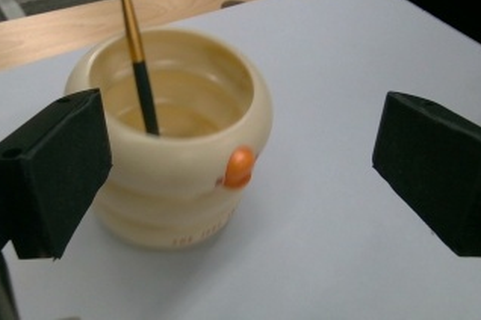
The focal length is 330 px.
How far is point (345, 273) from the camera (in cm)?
21.4
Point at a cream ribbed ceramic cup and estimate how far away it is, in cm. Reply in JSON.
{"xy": [168, 195], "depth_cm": 14.3}
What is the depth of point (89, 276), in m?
0.185
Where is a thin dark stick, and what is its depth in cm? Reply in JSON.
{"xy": [144, 89], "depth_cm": 17.0}
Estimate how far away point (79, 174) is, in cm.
8.0
